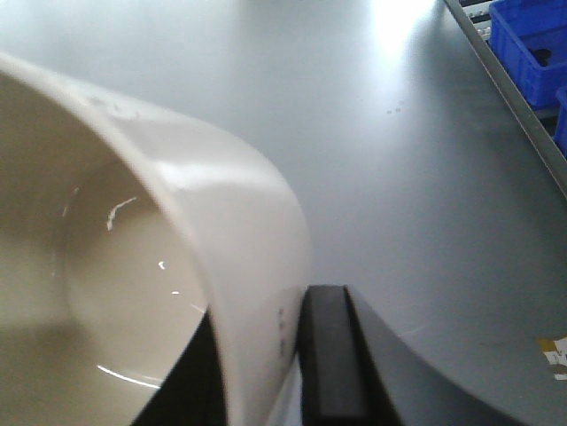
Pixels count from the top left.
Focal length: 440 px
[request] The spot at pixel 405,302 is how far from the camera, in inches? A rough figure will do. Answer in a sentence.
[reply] The estimated depth of the spot at pixel 405,302 from the camera is 46 inches.
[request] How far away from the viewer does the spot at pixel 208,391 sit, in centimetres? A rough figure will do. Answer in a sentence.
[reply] Looking through the camera, the spot at pixel 208,391 is about 8 centimetres away.
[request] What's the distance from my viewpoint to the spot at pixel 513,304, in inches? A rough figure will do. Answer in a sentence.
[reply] From the viewpoint of this photo, the spot at pixel 513,304 is 45 inches away.
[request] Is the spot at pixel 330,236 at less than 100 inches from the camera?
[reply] Yes
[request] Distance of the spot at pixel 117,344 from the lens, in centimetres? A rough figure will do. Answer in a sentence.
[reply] The z-distance from the camera to the spot at pixel 117,344 is 16 centimetres.
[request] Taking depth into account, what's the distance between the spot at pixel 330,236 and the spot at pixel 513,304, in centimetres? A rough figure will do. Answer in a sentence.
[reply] The vector from the spot at pixel 330,236 to the spot at pixel 513,304 has a length of 52 centimetres.
